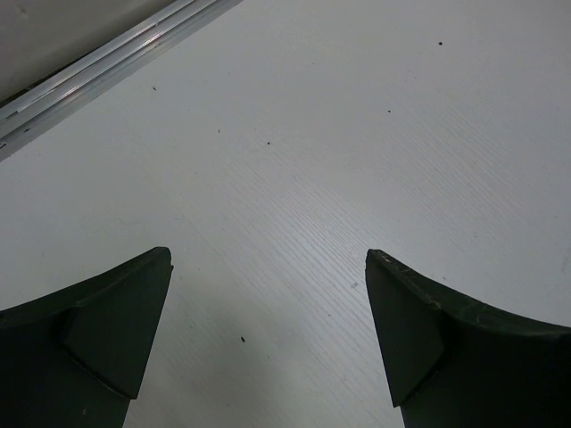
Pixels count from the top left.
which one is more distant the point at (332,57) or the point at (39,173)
The point at (332,57)
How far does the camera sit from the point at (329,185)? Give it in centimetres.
~28.9 cm
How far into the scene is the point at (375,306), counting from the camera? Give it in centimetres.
~13.6 cm
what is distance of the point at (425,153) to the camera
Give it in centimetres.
~30.7 cm
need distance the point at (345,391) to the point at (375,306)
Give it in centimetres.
~14.5 cm
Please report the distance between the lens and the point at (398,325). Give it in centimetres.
~10.9 cm
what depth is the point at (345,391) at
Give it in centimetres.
~24.9 cm
